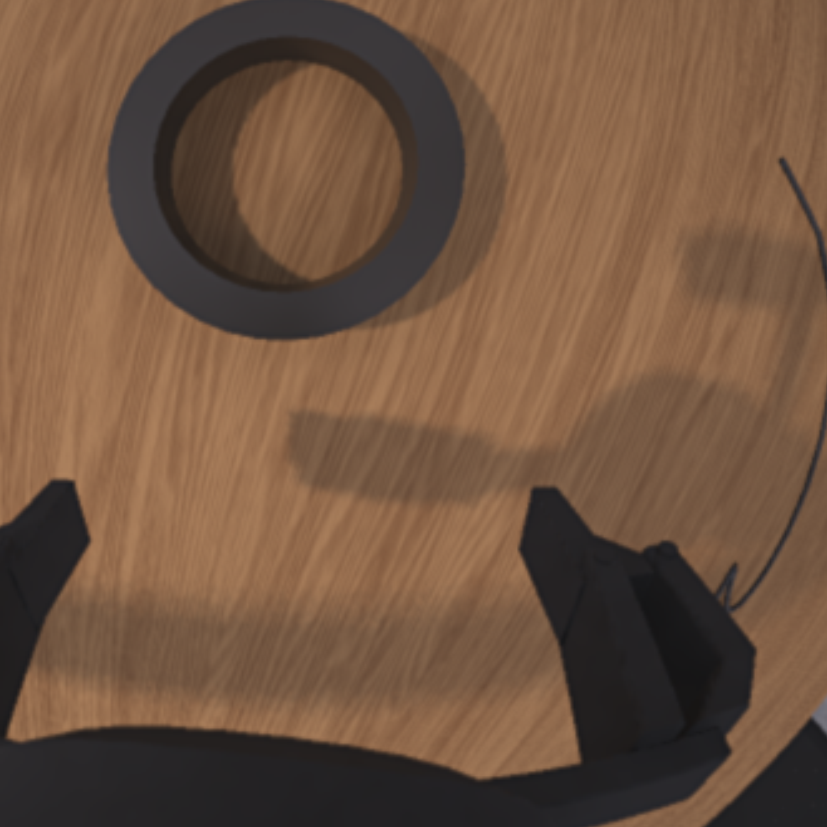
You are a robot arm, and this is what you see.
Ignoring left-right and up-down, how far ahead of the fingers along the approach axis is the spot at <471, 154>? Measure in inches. 3.3 inches
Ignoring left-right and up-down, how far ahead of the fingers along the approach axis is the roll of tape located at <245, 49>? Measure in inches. 2.4 inches
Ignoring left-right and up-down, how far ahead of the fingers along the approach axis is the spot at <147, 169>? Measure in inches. 2.0 inches
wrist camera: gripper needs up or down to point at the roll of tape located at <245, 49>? up
